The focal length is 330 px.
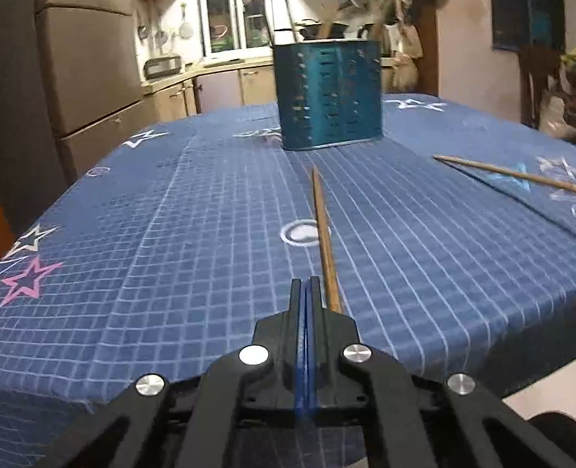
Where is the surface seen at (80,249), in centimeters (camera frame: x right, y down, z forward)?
(-19.0, 1.7, 26.0)

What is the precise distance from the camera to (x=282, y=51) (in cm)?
36.3

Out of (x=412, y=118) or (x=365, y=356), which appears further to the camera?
(x=412, y=118)

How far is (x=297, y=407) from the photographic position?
67 millimetres

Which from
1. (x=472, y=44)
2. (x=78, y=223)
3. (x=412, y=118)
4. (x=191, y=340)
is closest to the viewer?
(x=191, y=340)

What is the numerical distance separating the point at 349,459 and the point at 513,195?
0.260 metres

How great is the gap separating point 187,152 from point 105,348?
0.375 metres

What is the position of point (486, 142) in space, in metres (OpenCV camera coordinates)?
(0.278, -0.124, 0.391)

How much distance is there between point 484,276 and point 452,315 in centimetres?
4.2

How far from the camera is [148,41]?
2693mm

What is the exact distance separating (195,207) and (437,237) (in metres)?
0.214

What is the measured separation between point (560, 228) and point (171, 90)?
2.036 m

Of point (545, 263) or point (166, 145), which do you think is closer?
point (545, 263)

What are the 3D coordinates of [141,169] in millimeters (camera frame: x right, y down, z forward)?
(-210, -88, 435)

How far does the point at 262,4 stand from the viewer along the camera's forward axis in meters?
2.928

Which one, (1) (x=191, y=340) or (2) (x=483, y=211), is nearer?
(1) (x=191, y=340)

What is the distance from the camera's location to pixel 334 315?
98 millimetres

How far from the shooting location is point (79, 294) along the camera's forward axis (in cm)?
20.2

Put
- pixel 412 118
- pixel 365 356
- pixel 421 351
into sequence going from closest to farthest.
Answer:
pixel 365 356 → pixel 421 351 → pixel 412 118

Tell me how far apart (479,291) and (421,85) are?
1556 mm

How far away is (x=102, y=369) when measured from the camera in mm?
145

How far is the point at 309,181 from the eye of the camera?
1.073ft

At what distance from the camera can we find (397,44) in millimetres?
1354
